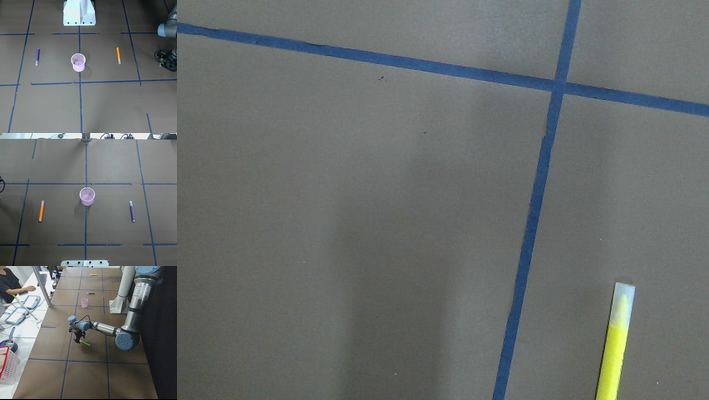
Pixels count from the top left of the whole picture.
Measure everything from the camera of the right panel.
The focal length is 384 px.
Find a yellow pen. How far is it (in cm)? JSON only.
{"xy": [614, 342], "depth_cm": 32.8}
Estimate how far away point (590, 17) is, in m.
0.338
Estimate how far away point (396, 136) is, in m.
0.351
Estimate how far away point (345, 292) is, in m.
0.352
